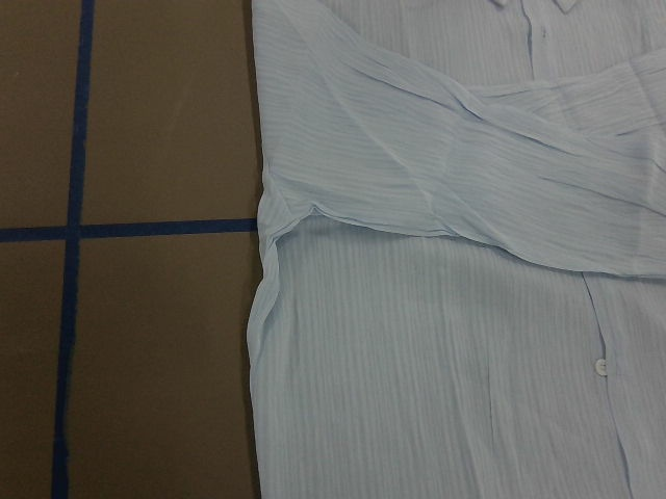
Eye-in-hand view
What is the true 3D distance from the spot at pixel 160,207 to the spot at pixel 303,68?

The distance from the spot at pixel 160,207 to the spot at pixel 303,68 is 163 mm.

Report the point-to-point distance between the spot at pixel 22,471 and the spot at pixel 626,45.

The actual distance between the spot at pixel 22,471 and the spot at pixel 626,45 is close to 595 mm.

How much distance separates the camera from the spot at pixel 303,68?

The range from the camera to the spot at pixel 303,68 is 398 mm.

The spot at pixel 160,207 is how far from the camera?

From the lens, the spot at pixel 160,207 is about 348 mm away.

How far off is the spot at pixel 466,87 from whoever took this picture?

The spot at pixel 466,87 is at a depth of 414 mm.

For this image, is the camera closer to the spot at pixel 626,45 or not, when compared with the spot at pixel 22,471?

no

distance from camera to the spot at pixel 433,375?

The range from the camera to the spot at pixel 433,375 is 340 mm.

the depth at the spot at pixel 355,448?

Along the camera's viewing axis, the spot at pixel 355,448 is 320 mm out.

